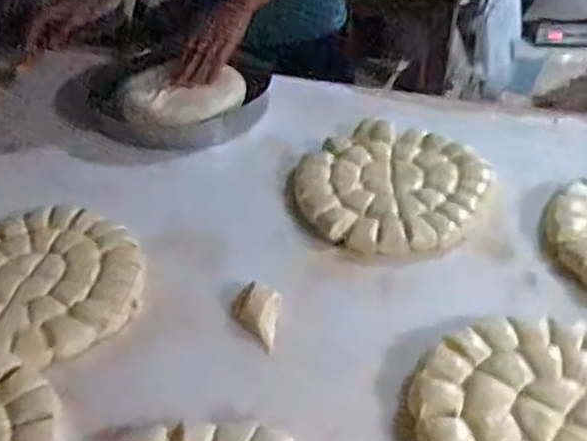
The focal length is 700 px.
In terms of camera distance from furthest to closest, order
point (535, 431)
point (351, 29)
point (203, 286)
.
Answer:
1. point (351, 29)
2. point (203, 286)
3. point (535, 431)

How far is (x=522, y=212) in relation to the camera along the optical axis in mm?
929

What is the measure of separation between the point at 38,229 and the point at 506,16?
225.9 cm

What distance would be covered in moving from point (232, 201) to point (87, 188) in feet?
0.773

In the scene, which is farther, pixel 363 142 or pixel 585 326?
pixel 363 142

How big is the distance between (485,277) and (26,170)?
0.661 m

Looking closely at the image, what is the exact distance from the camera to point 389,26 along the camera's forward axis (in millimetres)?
1953

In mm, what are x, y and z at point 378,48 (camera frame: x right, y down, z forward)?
(240, -486, 1985)

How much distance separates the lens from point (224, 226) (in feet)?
3.739

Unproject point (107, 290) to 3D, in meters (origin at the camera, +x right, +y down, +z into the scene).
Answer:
(-0.223, 0.084, 0.822)

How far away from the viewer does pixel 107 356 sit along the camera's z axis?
0.761 m

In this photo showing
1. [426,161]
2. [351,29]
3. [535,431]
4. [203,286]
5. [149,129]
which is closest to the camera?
[535,431]

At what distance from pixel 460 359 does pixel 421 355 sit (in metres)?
0.040

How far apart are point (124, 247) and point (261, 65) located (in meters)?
0.526

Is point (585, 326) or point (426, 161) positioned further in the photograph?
point (426, 161)

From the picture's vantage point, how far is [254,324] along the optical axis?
2.565 ft

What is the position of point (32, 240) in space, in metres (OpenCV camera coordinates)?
(-0.342, 0.026, 0.891)

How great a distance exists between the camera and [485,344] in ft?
2.419

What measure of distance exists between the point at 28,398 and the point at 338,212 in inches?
17.76

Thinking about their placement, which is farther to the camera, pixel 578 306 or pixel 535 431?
pixel 578 306

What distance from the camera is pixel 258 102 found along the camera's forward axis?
119.1cm

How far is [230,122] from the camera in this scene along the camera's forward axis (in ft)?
3.850

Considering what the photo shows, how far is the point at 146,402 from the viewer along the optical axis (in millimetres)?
765
